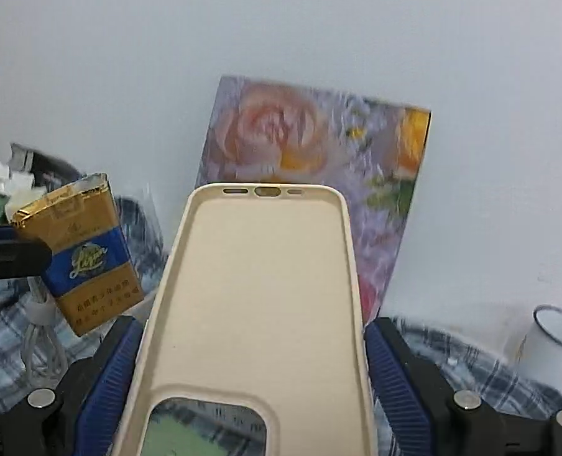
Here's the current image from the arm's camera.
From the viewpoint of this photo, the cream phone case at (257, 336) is 120 millimetres away.
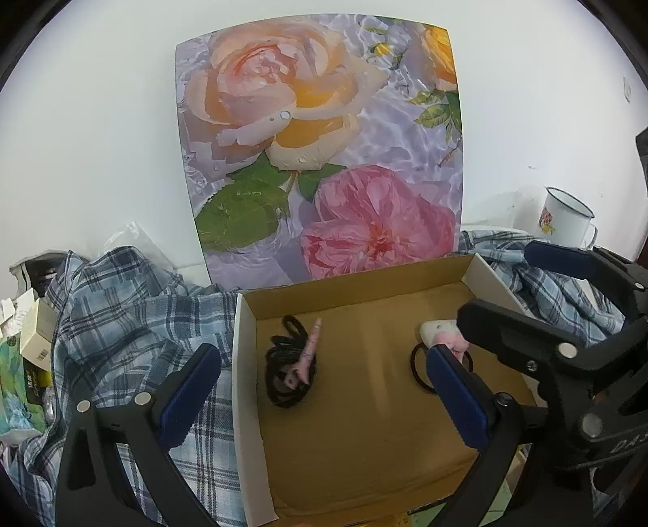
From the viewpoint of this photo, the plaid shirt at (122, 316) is 195 millimetres away.
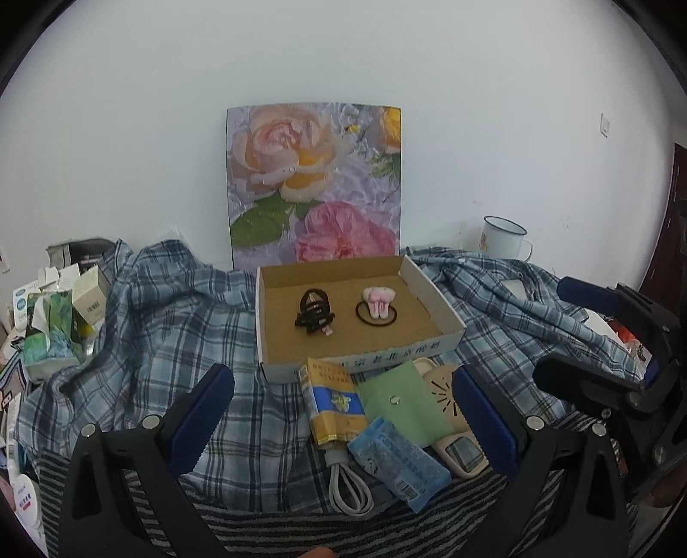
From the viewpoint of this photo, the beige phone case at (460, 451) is 200 millimetres away.
